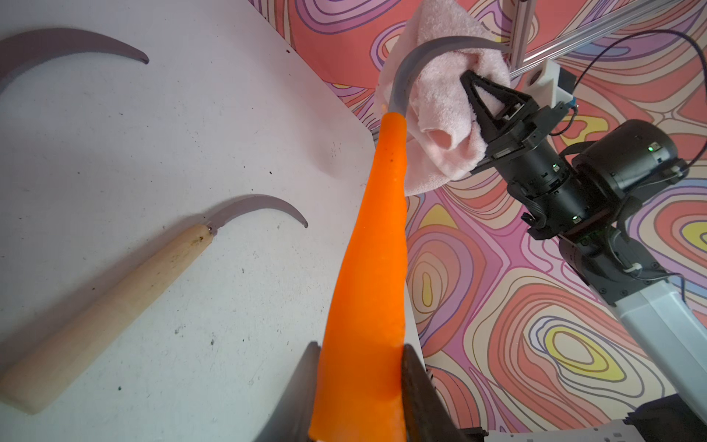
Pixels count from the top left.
Quick check: how far is the spot at (514, 332) from the spot at (113, 232)? Answer in millimetres. Roughly is fine. Don't use digits.
Seven hundred eighty-eight millimetres.
Which of the orange-handled sickle @ (367, 267) and the pale pink fluffy rag @ (439, 115) is at the front, depth-wise?
The orange-handled sickle.
The spot at (113, 232) or the spot at (323, 405), farther from camera?
The spot at (113, 232).
Depth comparison between the spot at (514, 332) and the spot at (307, 46): which is farther?
The spot at (514, 332).
How far from the camera would you say the spot at (332, 312) is? Answer in millimetres. Roughly is fine. Don't use digits.
Eighty-eight millimetres.
what depth is the spot at (308, 246) at
Answer in millimetres. Roughly is fine. Don't use digits.
Three hundred sixty-two millimetres.
How distant is the pale pink fluffy rag @ (439, 115) from the orange-handled sickle @ (367, 267)? Answer in millimetres. Roughly is fine. Don't use digits.
Two hundred fourteen millimetres.
Between the spot at (74, 26) and the spot at (323, 405), how far is it? Answer in millimetres. Roughly is fine. Don't use digits.
Two hundred ninety-two millimetres.
